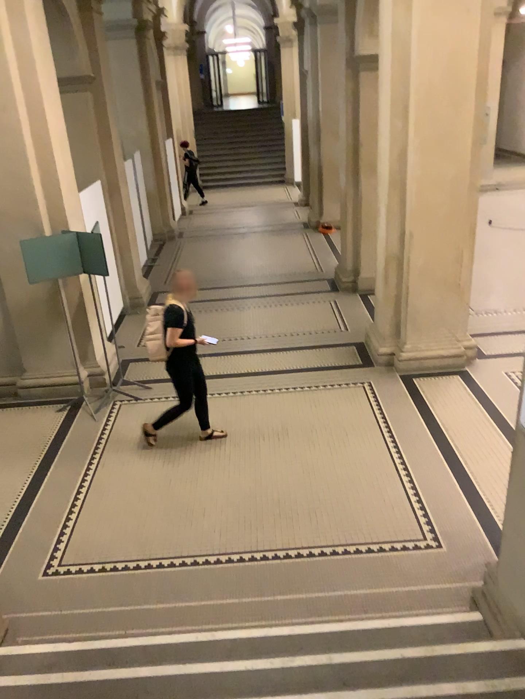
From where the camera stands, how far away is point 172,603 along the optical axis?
365 centimetres

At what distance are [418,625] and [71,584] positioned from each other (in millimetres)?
2219

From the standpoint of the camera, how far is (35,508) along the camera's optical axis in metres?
4.58

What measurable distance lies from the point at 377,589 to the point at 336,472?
1.23 meters

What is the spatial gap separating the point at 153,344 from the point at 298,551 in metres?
1.99

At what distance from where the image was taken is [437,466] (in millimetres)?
4754

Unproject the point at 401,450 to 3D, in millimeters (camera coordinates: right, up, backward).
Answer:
(1204, -932, -4980)

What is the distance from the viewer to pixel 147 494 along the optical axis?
4.66 metres

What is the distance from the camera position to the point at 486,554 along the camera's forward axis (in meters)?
3.86

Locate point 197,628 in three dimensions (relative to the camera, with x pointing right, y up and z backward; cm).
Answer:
(-37, -165, -335)

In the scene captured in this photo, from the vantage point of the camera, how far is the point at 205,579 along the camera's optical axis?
3840 millimetres

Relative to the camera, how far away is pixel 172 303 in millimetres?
4773

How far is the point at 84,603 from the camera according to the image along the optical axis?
371 cm

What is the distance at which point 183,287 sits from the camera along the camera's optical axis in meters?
4.81

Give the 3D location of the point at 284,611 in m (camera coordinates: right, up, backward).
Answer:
(0.14, -1.62, -3.49)

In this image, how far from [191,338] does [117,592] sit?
1.99 metres

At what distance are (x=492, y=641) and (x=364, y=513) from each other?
1426 mm
